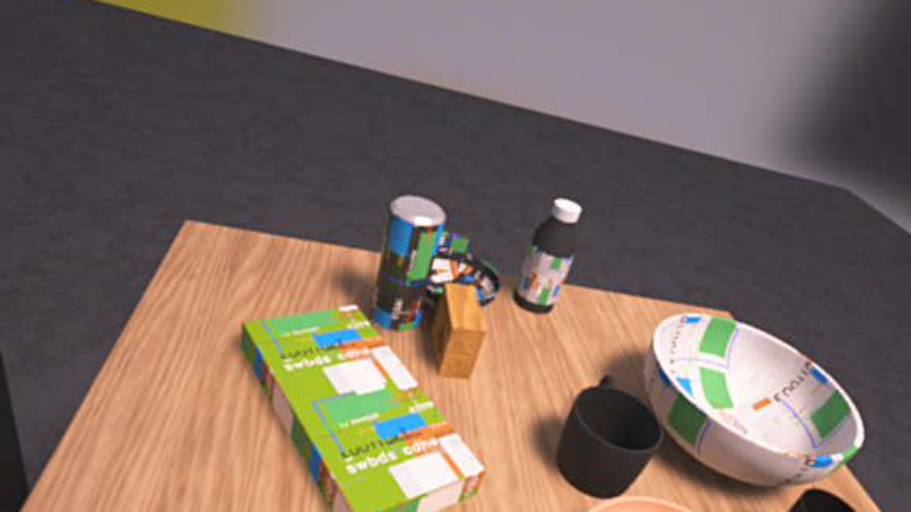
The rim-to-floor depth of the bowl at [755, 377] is 0.078 meters.
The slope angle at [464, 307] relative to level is 0 degrees.
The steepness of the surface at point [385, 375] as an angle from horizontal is 0 degrees.
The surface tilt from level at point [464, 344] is 90 degrees.
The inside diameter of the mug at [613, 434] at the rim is 0.076 meters.
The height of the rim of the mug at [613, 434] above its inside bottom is 0.062 meters.
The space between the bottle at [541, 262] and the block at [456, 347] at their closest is 0.107 meters.
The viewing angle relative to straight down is 62 degrees.
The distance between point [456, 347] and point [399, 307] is 0.079 meters.
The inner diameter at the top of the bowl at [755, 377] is 0.203 meters.
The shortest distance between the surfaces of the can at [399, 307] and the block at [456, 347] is 0.015 meters.
